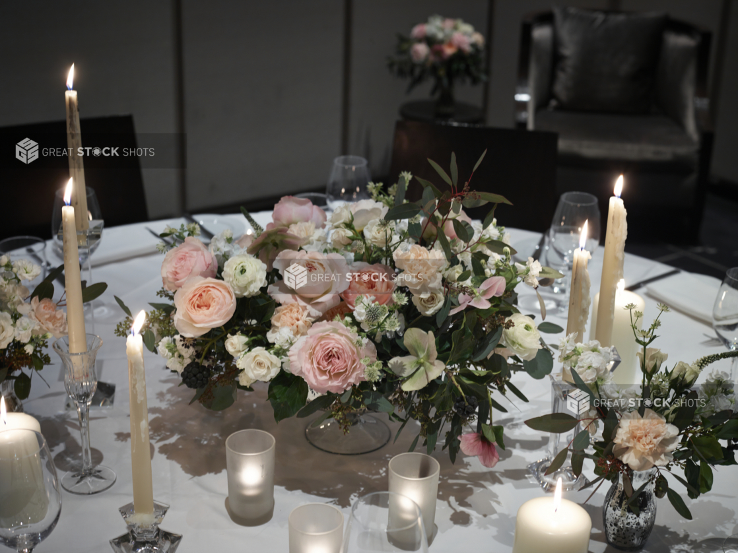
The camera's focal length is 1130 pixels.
Taking its longest dimension, the chair cushion at column 619, row 136 measures about 1.8 ft.
Taking its longest dimension, the glass votive candle at column 250, row 473 measures about 0.3 ft.
Ranking the chair cushion at column 619, row 136 and the white folded napkin at column 687, row 293 by depth, the farther comes out as the chair cushion.
Straight-line distance, the white folded napkin at column 687, row 293 to the glass votive candle at column 250, row 473: 2.8 ft.
